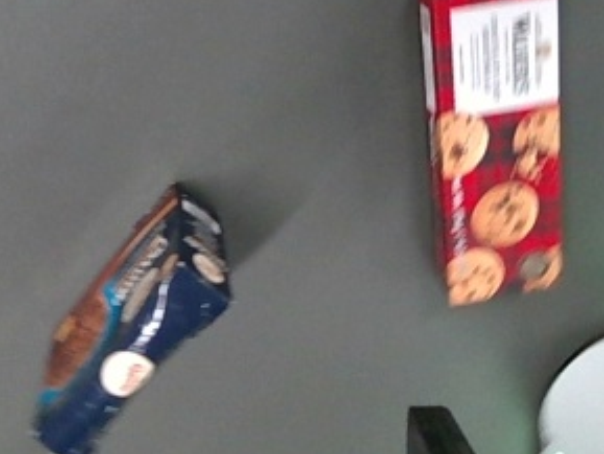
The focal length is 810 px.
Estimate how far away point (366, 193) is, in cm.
54.8
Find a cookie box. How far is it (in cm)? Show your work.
Position in the image: (490, 11)
Endpoints: (429, 133), (559, 125)
Span in the image = sqrt((559 - 429)^2 + (133 - 125)^2) = 130 px
True span: about 8.0 cm
Depth = focal length * true span / span in the image = 810 * 8.0 / 130 = 49.8 cm
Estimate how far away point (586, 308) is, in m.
0.584
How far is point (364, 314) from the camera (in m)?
0.576
